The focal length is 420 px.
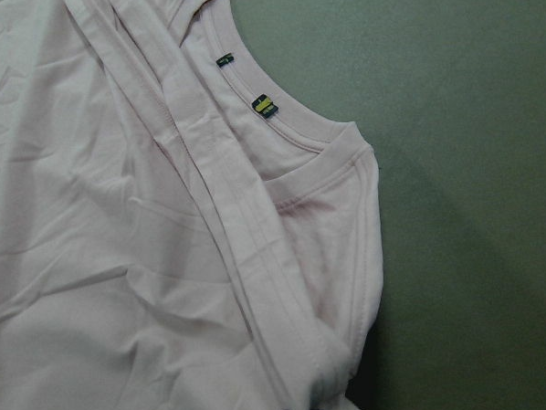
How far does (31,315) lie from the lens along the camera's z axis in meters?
0.27

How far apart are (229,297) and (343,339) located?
0.07 meters

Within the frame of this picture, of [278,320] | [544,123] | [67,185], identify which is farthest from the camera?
[67,185]

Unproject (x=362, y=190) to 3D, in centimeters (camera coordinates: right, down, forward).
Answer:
(5.3, -0.9, 25.2)

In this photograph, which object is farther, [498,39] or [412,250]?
[498,39]

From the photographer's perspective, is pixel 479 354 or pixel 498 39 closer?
pixel 479 354

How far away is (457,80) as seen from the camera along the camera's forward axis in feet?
0.87

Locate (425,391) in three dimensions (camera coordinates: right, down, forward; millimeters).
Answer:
(81, 99, 224)

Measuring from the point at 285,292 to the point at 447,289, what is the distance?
0.10 metres

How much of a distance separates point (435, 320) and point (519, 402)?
0.180ft

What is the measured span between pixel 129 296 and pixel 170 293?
30mm

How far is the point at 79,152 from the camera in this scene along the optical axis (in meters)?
0.31

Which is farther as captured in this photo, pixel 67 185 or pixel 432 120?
pixel 67 185

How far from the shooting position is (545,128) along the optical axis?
24.6cm

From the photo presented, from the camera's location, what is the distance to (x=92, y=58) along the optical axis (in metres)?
0.33

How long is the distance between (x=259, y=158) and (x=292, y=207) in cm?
4.1

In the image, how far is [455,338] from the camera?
228mm

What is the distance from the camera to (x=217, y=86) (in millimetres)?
299

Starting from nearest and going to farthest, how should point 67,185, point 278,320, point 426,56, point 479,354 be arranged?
1. point 278,320
2. point 479,354
3. point 426,56
4. point 67,185

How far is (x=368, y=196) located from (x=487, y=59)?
0.12 m

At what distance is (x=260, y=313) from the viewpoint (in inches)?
7.74

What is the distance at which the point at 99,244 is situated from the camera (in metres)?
0.28

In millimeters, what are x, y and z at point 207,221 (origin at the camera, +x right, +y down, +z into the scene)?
(-41, 10, 262)
